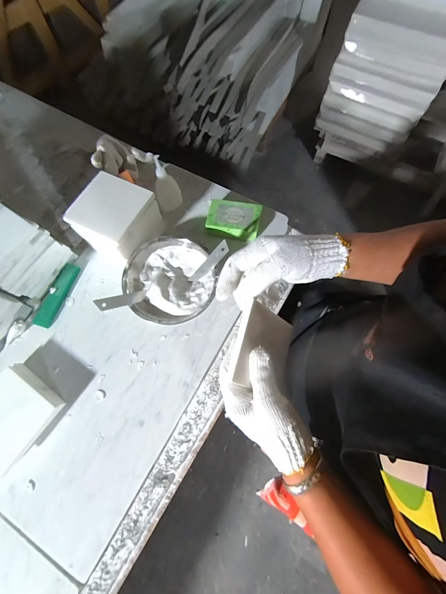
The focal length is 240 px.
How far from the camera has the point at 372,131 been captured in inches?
49.27

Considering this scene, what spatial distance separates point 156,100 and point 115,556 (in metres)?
1.65

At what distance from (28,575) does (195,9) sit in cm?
254.0

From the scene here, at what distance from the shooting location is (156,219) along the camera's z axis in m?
0.41

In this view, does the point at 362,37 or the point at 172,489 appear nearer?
the point at 172,489

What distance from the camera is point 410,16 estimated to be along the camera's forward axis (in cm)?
96.1

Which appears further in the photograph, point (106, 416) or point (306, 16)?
point (306, 16)

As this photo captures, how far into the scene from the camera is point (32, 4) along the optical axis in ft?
4.60

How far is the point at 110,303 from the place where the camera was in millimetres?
338

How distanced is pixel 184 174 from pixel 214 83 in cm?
117.1

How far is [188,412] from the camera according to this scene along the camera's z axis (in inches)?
14.28

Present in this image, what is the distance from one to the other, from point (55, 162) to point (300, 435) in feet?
2.21

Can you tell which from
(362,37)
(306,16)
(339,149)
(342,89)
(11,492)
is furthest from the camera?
(306,16)

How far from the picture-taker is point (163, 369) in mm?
375

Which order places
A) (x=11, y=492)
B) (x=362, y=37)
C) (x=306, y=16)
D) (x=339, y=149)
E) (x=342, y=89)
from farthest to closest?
1. (x=306, y=16)
2. (x=339, y=149)
3. (x=342, y=89)
4. (x=362, y=37)
5. (x=11, y=492)

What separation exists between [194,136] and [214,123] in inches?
5.24

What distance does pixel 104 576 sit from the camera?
307 millimetres

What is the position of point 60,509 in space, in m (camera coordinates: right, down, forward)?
(-0.214, 0.281, 0.319)

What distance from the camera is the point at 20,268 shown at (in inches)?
13.90

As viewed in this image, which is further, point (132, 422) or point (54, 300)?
point (54, 300)

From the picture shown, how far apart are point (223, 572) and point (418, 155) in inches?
93.80

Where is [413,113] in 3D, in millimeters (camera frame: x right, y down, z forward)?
(873, -840, 1103)

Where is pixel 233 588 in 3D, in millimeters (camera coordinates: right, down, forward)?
(38, 1073, 889)
